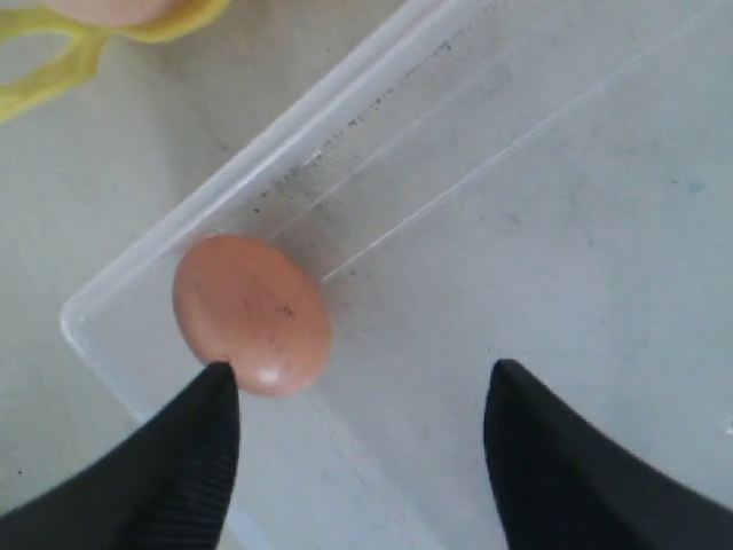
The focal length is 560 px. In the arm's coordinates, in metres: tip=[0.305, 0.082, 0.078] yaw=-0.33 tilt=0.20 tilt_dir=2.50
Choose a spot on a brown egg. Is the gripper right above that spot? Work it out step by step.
Brown egg: at (250, 309)
Spot straight below the gripper: (403, 275)
Error right in the image: about -0.040 m
Error up in the image: about 0.000 m
Image right, in the arm's axes = (cos(yaw), sin(yaw)) = (cos(-0.33), sin(-0.33)) = (0.946, -0.324)
Image up, in the arm's axes = (-sin(yaw), cos(yaw)) = (0.324, 0.946)
Move = error right * image right + error up * image up = -0.040 * (0.946, -0.324) + 0.000 * (0.324, 0.946) = (-0.038, 0.013) m
New position = tip + move = (0.305, 0.082) + (-0.038, 0.013) = (0.267, 0.095) m
Distance to move = sqrt((-0.038)^2 + 0.013^2) = 0.040 m
Lined up (within 0.02 m)? 0.040 >= 0.02, so no
